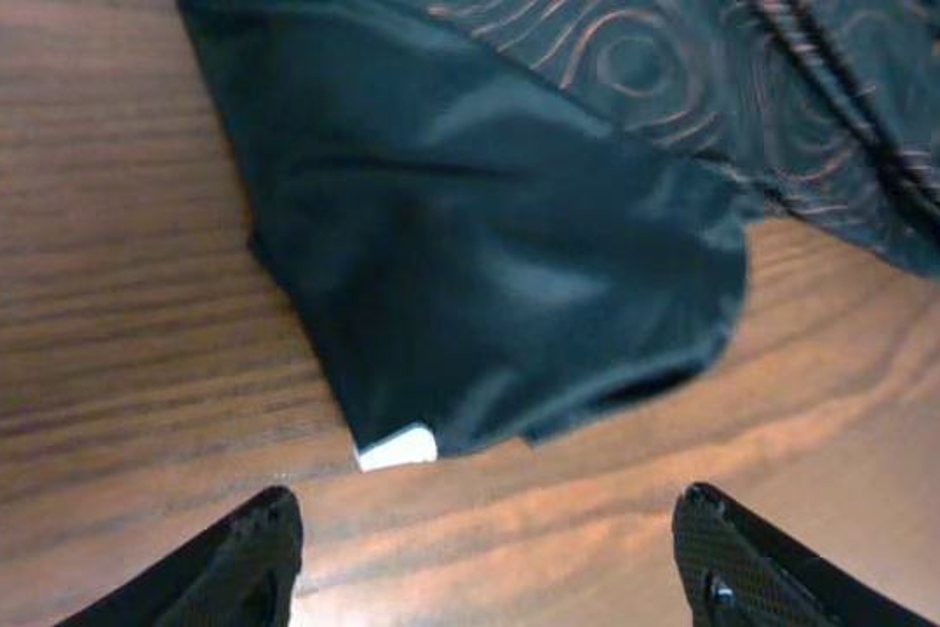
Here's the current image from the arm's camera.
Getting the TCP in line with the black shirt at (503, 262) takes 0.5 cm right and 0.6 cm up.
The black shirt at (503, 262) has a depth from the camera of 18.6 cm.
